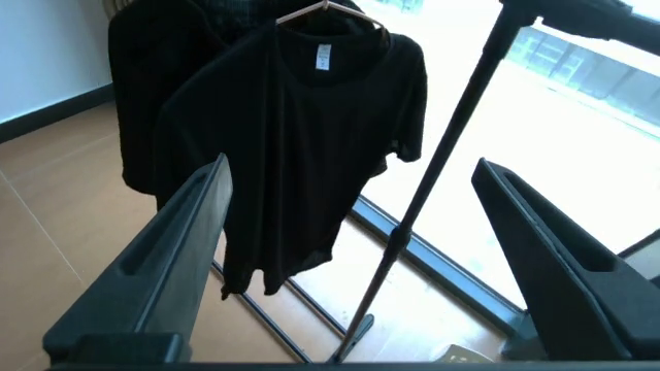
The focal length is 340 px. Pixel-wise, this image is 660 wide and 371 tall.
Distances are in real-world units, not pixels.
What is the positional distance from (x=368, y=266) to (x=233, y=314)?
21.72 inches

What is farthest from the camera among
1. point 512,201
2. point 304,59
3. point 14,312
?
point 14,312

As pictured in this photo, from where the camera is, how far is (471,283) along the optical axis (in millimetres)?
1342

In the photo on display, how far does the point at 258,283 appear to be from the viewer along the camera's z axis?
4.093 feet

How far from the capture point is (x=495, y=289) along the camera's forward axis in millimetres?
1329

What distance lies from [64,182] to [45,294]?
487 mm

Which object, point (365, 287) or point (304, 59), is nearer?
point (304, 59)

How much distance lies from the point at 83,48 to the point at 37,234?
904 millimetres

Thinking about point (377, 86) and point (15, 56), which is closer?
point (377, 86)

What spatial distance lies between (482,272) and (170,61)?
1.337m

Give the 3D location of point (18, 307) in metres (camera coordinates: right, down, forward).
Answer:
(-1.019, 0.390, 1.064)

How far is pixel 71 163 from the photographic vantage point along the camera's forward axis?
142.7 centimetres

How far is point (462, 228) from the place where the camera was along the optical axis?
1400 mm

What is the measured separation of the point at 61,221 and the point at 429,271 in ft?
4.824

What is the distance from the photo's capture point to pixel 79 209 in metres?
1.303

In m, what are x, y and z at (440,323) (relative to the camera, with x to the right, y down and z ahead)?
(0.423, 0.518, 1.268)

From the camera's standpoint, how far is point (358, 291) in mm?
1296

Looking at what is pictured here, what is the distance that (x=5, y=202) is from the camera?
127.1 centimetres

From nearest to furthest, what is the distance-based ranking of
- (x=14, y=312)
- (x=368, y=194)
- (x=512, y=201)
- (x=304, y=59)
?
(x=512, y=201)
(x=304, y=59)
(x=14, y=312)
(x=368, y=194)

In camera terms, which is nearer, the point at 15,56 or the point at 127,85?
the point at 127,85

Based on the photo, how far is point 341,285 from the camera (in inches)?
51.19

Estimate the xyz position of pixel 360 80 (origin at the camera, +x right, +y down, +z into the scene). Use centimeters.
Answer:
(5.1, -18.0, 55.8)
